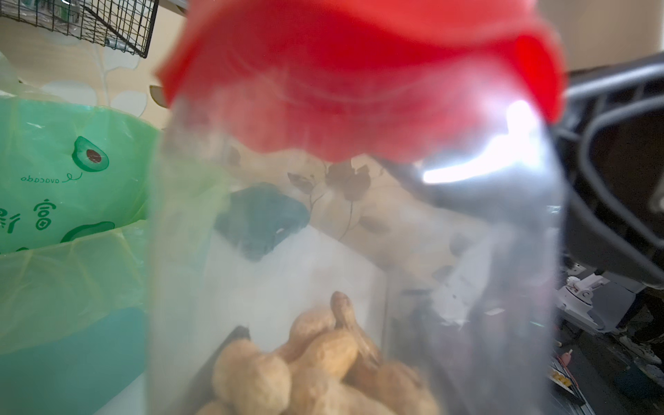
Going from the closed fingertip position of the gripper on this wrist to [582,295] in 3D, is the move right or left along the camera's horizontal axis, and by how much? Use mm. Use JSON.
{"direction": "right", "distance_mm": 1115}

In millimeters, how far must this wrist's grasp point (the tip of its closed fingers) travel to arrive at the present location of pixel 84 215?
396

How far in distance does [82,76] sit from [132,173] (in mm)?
290

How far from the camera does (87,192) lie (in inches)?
11.89

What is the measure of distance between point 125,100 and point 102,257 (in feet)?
1.755

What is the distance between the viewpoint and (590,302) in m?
1.003

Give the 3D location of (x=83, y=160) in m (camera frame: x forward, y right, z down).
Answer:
(0.287, -0.309, -0.054)

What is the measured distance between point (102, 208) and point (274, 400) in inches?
16.08

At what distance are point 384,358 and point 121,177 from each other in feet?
1.308

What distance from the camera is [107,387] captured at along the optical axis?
0.253 metres

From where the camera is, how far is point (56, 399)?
0.202 m

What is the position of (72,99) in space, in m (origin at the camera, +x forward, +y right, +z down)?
(0.431, -0.482, -0.188)

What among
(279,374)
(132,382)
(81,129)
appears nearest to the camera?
(279,374)

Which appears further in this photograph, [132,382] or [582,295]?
[582,295]

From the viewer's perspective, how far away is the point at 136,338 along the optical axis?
0.810ft

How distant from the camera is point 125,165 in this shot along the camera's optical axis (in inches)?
12.41

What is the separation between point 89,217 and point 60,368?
20.4cm

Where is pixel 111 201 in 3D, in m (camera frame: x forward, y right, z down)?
(0.331, -0.315, -0.007)

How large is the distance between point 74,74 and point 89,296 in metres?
0.499

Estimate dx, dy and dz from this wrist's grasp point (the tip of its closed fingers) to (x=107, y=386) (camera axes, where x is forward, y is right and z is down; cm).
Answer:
(15.6, -24.4, 13.3)

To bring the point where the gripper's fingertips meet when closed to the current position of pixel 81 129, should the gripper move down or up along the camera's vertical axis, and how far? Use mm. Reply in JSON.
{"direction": "up", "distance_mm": 136}

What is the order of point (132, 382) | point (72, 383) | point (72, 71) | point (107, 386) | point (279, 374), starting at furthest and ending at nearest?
point (72, 71), point (132, 382), point (107, 386), point (72, 383), point (279, 374)

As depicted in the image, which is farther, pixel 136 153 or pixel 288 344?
pixel 136 153

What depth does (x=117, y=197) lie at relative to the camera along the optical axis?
33.4 cm

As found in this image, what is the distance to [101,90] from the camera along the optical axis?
0.468 meters

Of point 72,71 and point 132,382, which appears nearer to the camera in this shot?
point 132,382

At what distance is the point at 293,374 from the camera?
0.075 meters
